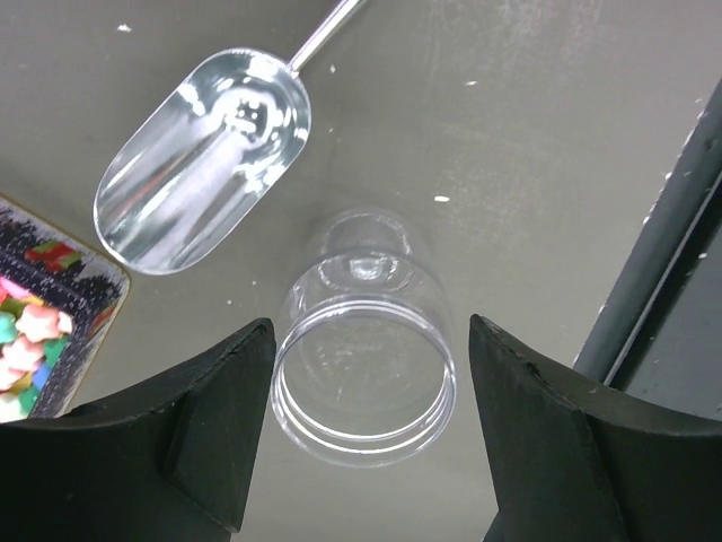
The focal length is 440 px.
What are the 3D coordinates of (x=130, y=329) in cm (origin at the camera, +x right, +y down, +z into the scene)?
(-15.3, 3.7, 28.3)

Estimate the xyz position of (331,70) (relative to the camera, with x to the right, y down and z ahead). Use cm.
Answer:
(-1.8, -10.4, 22.7)

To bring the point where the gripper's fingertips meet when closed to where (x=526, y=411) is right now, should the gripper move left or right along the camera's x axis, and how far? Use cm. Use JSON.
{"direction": "right", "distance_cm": 3.3}

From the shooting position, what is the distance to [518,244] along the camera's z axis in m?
0.259

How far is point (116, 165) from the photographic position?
188mm

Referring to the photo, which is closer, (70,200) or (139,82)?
(139,82)

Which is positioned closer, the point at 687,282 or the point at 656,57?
the point at 656,57

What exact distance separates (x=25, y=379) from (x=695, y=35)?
17.04 inches

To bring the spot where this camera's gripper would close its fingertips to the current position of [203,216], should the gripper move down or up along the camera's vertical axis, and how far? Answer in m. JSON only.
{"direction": "up", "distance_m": 0.044}

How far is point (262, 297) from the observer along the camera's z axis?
27.3cm

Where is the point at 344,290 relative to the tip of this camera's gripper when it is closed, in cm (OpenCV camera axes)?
(-1.4, -0.8, 11.9)

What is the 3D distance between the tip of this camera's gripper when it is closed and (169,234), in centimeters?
10.8

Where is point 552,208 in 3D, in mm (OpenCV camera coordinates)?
(106, -36, 251)

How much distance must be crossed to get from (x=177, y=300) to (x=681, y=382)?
331 millimetres

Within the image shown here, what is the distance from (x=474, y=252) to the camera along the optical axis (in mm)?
261

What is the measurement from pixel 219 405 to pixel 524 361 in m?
0.070

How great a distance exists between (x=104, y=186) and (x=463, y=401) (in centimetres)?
24.5

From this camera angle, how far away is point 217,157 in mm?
199

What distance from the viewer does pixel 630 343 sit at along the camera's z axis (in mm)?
290

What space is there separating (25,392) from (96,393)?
0.132 feet

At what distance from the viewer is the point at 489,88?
22.9 cm

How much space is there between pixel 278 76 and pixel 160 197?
3.00 inches

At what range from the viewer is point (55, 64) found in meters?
0.227

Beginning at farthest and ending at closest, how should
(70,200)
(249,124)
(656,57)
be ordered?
(70,200)
(656,57)
(249,124)

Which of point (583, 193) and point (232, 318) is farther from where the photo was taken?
point (232, 318)

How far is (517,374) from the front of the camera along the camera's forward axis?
9.8 centimetres

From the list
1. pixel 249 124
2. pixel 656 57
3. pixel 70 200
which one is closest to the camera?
pixel 249 124
